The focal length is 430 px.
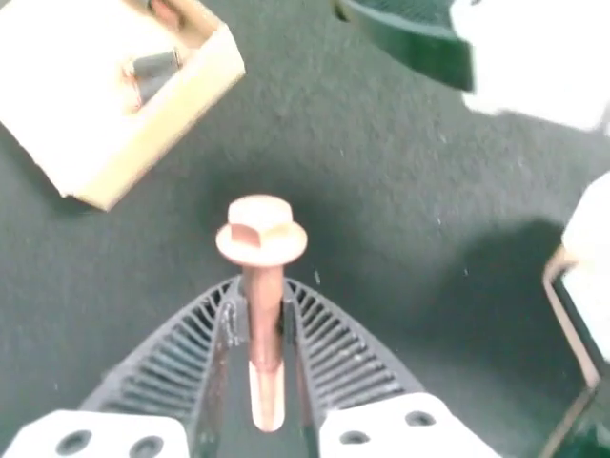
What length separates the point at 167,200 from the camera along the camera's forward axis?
13.05 inches

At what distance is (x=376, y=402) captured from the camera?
3.20 inches

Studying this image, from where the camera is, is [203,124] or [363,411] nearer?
[363,411]

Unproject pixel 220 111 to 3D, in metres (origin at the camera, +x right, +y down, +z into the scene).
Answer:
(-0.066, -0.095, 0.342)

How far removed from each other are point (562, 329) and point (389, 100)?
0.18 metres

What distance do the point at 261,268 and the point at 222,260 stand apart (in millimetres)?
204

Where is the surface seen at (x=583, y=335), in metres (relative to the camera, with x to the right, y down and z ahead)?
(0.155, 0.058, 0.238)

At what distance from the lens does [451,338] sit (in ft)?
0.84

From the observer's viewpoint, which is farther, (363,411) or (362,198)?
(362,198)

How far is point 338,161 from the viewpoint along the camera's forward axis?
0.30 meters

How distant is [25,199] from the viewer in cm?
36.6

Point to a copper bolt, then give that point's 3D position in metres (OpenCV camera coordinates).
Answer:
(259, 248), at (-0.011, 0.004, 0.106)

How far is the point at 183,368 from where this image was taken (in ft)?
0.30

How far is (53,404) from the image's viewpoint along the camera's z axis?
0.31m

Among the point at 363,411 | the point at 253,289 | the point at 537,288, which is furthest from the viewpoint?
the point at 537,288

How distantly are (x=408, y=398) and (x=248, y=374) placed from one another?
218 mm

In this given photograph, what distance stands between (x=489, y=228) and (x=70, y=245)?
1.017 feet

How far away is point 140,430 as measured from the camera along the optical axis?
0.07m
